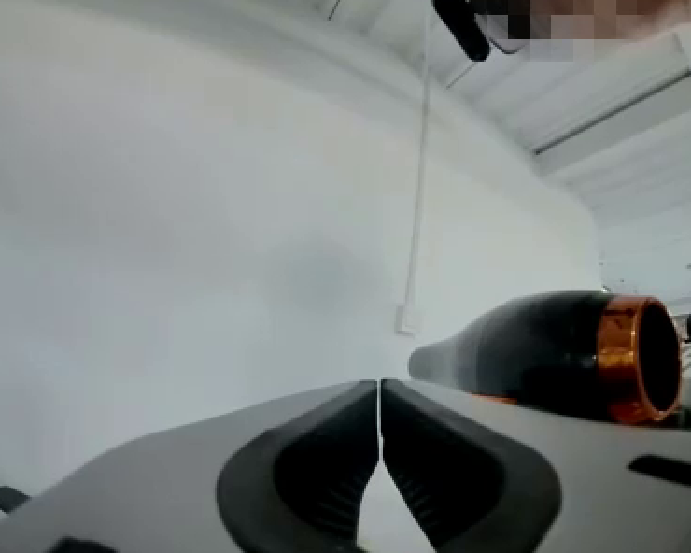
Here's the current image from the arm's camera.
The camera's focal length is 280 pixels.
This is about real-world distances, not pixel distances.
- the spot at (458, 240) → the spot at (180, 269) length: 1.043 m.
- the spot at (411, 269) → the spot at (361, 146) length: 0.528 m.
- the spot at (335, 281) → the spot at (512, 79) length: 1.497 m.
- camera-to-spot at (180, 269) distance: 0.724 m.
